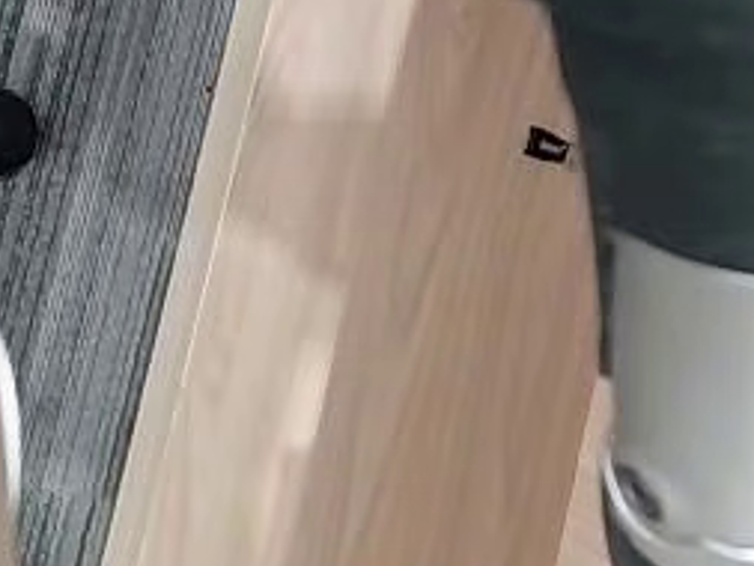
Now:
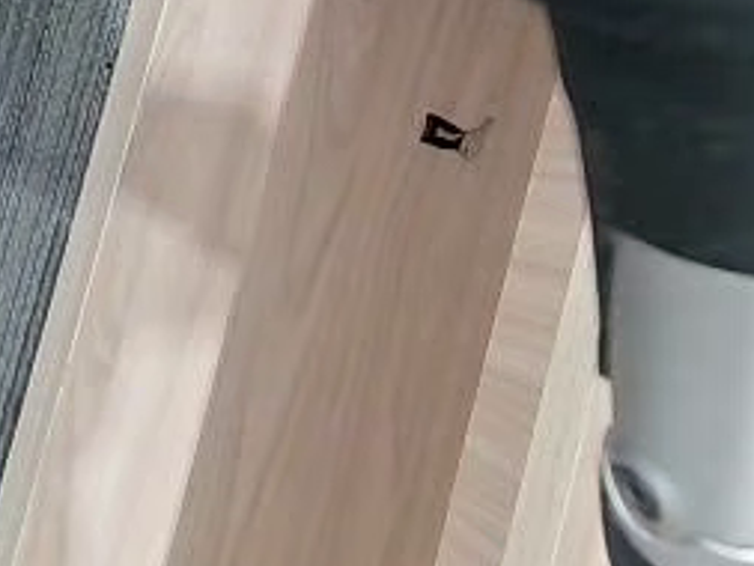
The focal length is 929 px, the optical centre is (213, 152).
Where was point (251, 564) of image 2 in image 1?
out of view
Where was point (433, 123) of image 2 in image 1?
[536, 136]
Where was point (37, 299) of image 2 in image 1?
[145, 322]
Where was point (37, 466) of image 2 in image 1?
[154, 488]
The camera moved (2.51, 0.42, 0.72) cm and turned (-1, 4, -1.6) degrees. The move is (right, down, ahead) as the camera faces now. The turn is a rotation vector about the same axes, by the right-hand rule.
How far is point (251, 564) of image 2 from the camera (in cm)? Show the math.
Match in image 1: out of view, so can't triangulate
Depth ≈ 64.0 cm
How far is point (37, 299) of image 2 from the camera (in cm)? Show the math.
Match in image 1: (145, 322)
Lens distortion: small
Corrected for the turn = (145, 322) rotated by (1, -4, 1.6) degrees = (75, 304)
Parallax in x = 75 - 37 = 38 px
Pixels from centre = 75 - 213 = -138 px
Depth = (focal length · move right - pixels from centre · move ahead) / parallax = (929 · 2.51 - (-138) · 0.72) / 38 = (2331.79 - (-99.36)) / 38 = 2431.15 / 38 = 64.0 cm
